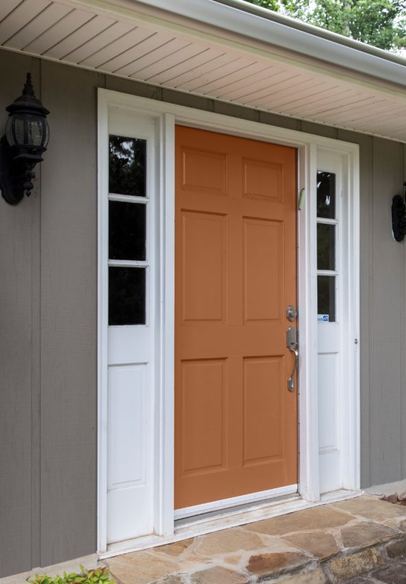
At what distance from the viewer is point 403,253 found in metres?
3.92

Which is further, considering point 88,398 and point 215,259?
point 215,259

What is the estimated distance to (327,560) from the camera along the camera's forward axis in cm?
272

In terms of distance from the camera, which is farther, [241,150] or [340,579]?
[241,150]

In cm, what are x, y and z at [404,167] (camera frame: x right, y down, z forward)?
(128, -79, 395)

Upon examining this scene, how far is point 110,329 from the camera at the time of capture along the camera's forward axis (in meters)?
2.81

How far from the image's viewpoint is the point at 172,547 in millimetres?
2772

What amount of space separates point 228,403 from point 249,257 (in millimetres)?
777

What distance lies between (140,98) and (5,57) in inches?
24.3

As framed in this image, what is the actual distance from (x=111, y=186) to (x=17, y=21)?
797mm

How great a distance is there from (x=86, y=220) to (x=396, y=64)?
62.5 inches

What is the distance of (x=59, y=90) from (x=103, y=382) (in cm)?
124

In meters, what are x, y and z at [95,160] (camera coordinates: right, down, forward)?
(-0.46, -0.57, 2.73)

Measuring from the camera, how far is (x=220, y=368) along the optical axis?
10.5 ft

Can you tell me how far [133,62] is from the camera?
8.68 ft

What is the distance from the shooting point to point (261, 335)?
3.36m

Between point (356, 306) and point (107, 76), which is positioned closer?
point (107, 76)

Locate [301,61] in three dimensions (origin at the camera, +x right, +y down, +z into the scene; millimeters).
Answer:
(406, -951, 2600)

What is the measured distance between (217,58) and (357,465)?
7.73 feet

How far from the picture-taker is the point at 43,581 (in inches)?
90.7

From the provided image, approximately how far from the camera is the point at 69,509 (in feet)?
8.50
